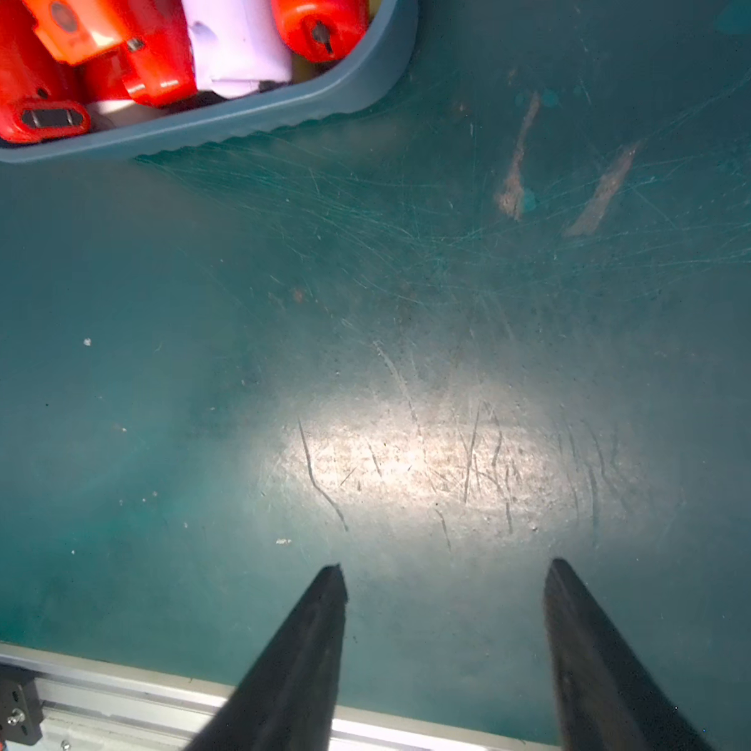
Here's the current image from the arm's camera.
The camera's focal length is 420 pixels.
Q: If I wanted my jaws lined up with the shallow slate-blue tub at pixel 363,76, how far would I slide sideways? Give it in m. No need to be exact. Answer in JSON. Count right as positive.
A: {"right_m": -0.03}
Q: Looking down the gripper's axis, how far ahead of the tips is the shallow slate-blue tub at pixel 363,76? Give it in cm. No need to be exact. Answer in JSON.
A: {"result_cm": 14}
